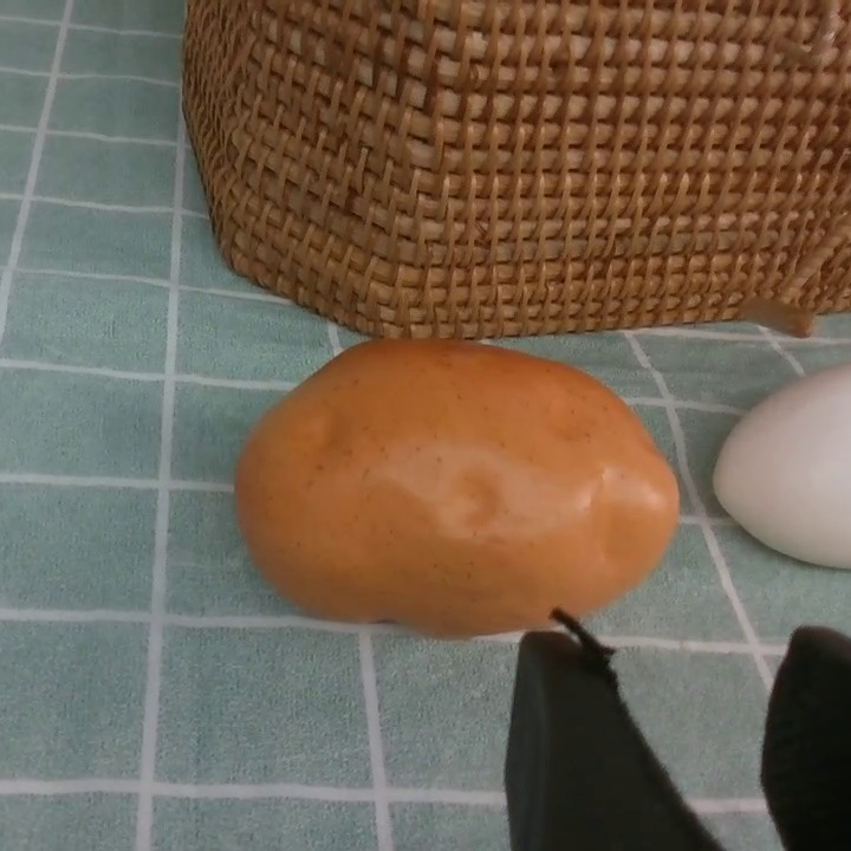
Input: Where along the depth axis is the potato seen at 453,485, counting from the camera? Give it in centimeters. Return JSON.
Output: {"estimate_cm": 20.6}
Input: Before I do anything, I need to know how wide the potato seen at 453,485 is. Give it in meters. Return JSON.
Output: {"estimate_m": 0.062}
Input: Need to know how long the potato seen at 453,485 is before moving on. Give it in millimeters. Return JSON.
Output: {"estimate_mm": 92}
